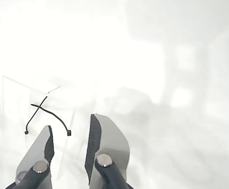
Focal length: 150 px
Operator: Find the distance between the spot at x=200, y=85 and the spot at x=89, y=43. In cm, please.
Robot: 10.3 cm
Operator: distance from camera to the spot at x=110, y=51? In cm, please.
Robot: 15.3 cm
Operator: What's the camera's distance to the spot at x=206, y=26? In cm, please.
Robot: 13.1 cm
